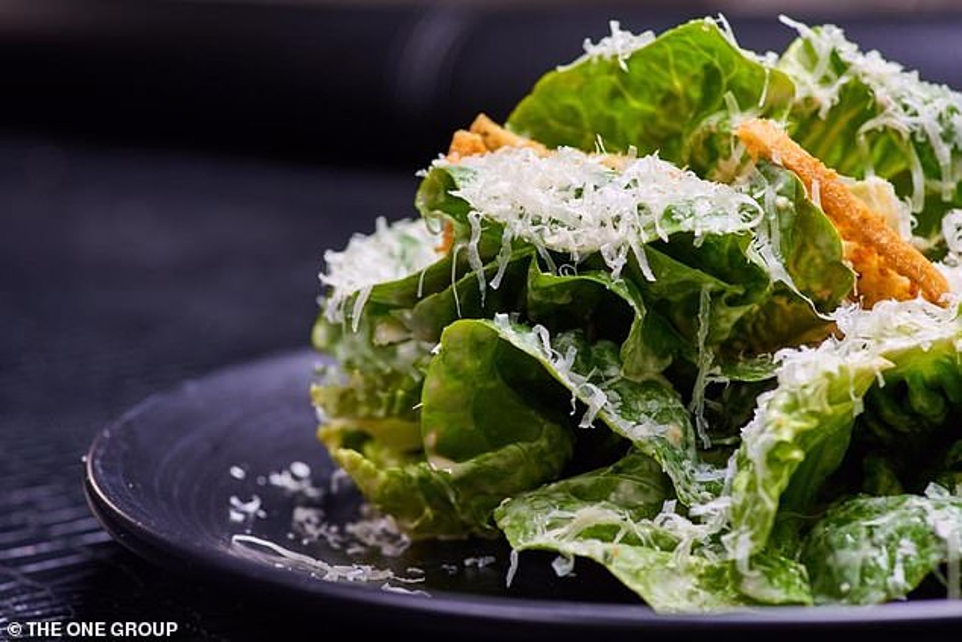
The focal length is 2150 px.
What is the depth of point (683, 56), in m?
0.442
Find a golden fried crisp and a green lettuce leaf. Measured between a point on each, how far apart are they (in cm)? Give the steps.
Golden fried crisp: pixel (851, 222), depth ≈ 40.6 cm
Green lettuce leaf: pixel (641, 541), depth ≈ 37.8 cm
Offset across the image ≈ 7.1 cm
Depth offset = 40.6 - 37.8 = 2.8 cm
Total distance = sqrt(offset across the image^2 + depth offset^2) = sqrt(7.1^2 + 2.8^2) = 7.6 cm
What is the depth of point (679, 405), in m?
0.400
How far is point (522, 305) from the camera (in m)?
0.414
